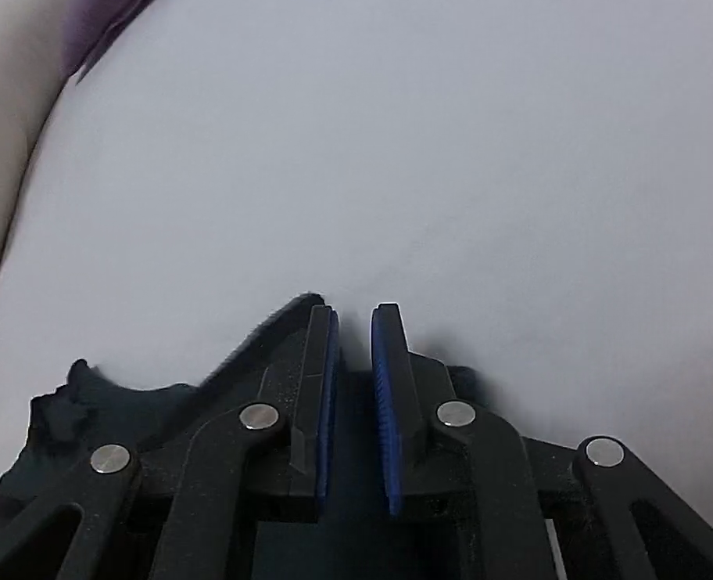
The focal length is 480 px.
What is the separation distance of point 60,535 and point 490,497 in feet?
0.21

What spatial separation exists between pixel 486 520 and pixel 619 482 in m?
0.02

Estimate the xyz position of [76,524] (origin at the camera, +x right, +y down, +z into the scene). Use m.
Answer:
(-0.042, 0.038, 0.060)

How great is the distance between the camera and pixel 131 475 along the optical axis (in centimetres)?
6.6

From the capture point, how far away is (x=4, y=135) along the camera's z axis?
49.5 cm

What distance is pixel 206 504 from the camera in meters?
0.06

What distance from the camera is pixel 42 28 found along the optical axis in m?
0.59

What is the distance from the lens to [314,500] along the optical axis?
0.07 meters

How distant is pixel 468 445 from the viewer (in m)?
0.07

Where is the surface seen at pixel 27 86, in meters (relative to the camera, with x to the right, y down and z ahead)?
(-0.492, -0.275, 0.551)

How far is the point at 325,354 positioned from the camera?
10.3 cm

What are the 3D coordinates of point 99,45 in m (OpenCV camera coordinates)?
(-0.336, -0.300, 0.503)

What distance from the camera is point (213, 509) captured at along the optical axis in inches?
2.40

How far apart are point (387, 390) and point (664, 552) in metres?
0.06

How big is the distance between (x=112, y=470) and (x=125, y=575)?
1.8 cm

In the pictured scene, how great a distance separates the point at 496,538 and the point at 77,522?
60 millimetres

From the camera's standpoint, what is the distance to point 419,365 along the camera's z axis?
3.91 inches
